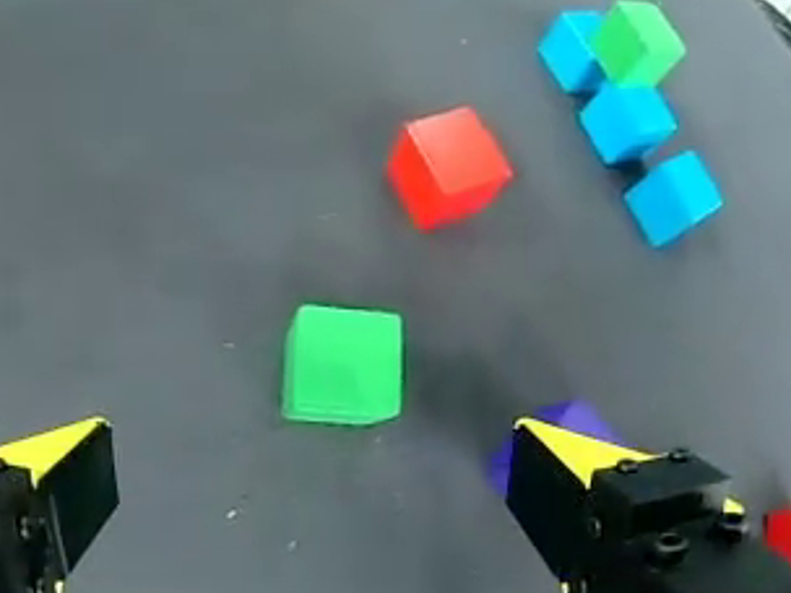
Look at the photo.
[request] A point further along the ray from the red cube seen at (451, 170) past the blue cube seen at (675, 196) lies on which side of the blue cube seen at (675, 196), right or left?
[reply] right
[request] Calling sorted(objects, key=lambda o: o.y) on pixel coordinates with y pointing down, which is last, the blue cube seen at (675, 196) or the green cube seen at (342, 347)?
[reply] the green cube
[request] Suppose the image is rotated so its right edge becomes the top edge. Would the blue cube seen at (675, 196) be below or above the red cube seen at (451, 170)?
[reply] above
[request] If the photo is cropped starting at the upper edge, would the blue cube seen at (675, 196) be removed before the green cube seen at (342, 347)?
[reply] yes
